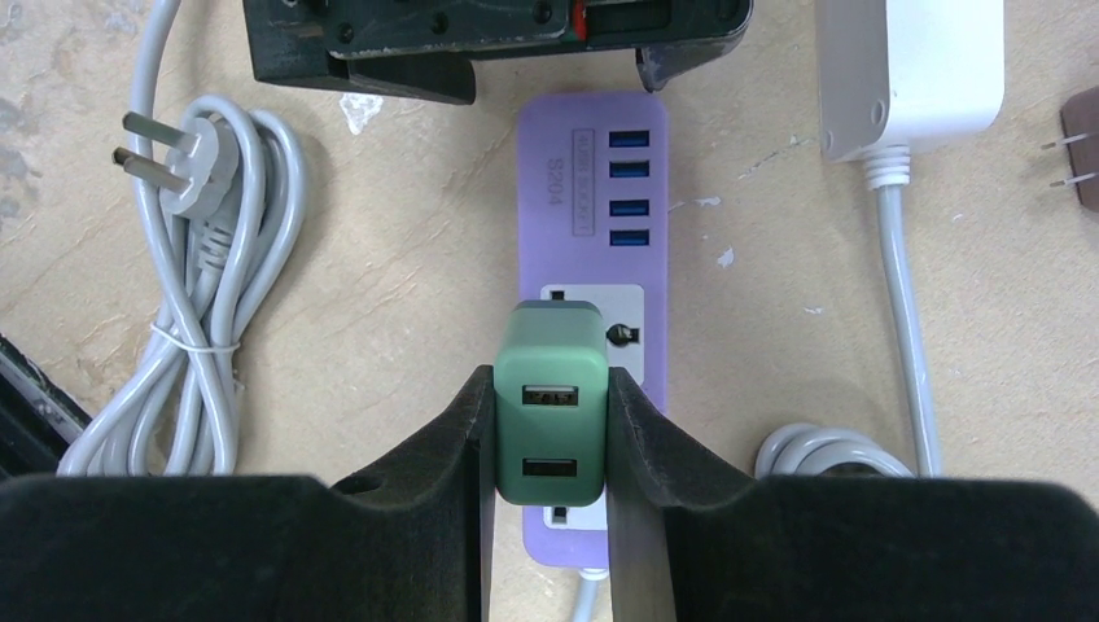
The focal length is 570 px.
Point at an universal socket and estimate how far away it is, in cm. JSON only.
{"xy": [592, 135], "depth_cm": 17.9}
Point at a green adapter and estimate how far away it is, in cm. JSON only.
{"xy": [551, 372], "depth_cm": 12.1}
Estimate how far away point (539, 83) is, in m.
0.209
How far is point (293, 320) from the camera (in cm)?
22.7
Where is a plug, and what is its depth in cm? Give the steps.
Position in the image: (192, 178)
Endpoints: (173, 214), (180, 129)
Size in pixels = √((180 - 173)² + (214 - 129)²) = 85 px
Actual size ≈ 2.9 cm
Depth = focal length × actual size / size in pixels = 570 × 2.9 / 85 = 19.4 cm
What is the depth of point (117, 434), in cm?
20.9
